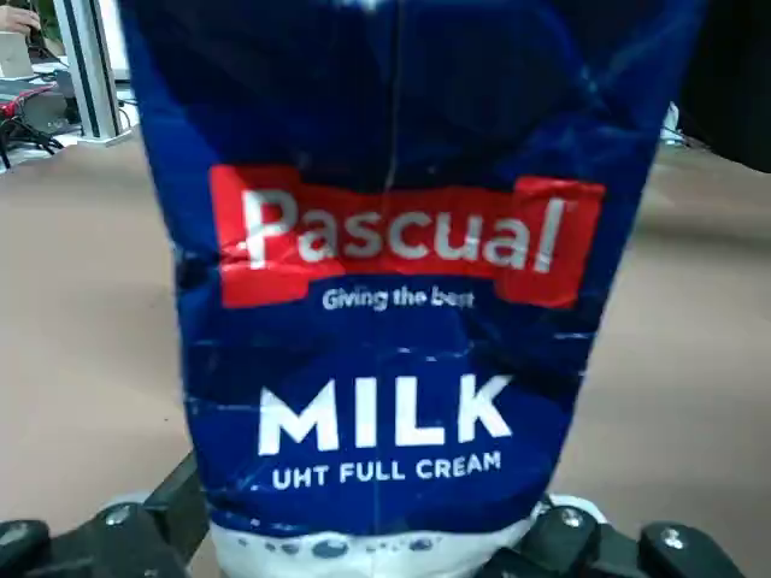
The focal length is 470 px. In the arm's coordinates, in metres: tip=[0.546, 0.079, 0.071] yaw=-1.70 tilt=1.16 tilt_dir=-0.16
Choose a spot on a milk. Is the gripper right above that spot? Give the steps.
Milk: at (386, 337)
Where the gripper would land: (356, 567)
Gap right in the picture ~ 0.004 m
Gap up in the picture ~ -0.052 m (measured in the arm's xy plane; from this camera angle, the point appears above the landing spot)
Picture right, in the arm's axes = (cos(yaw), sin(yaw)) = (cos(-1.70), sin(-1.70)) = (-0.129, -0.992)
Picture up, in the arm's axes = (-sin(yaw), cos(yaw)) = (0.992, -0.129)
Move = gap right * picture right + gap up * picture up = 0.004 * (-0.129, -0.992) + (-0.052) * (0.992, -0.129) = (-0.052, 0.003) m
Goal = tip + move = (0.546, 0.079) + (-0.052, 0.003) = (0.494, 0.082) m
Distance to move = sqrt((-0.052)**2 + 0.003**2) = 0.052 m
Lined up (within 0.02 m)? 0.052 >= 0.02, so no
